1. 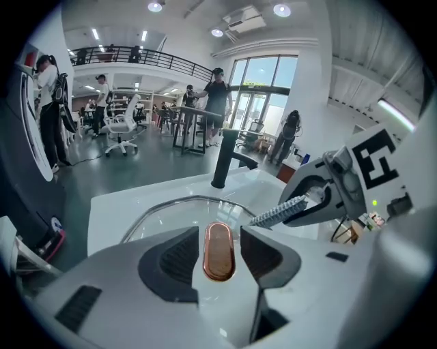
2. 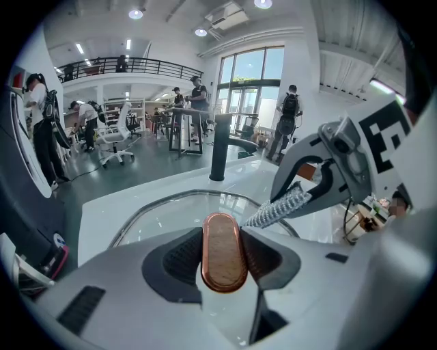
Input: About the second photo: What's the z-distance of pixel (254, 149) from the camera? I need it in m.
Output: 0.22
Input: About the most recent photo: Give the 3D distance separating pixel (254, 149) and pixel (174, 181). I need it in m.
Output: 0.22
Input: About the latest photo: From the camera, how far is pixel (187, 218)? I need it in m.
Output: 0.18
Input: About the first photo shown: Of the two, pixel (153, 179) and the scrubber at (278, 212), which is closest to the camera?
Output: scrubber at (278, 212)
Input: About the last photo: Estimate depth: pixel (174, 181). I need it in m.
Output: 0.26
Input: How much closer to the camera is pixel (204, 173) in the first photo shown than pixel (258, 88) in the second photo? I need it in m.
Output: 1.72
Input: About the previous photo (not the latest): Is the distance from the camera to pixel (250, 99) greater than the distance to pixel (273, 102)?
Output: yes
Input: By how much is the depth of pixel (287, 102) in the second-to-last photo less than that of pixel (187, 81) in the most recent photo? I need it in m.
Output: 1.35
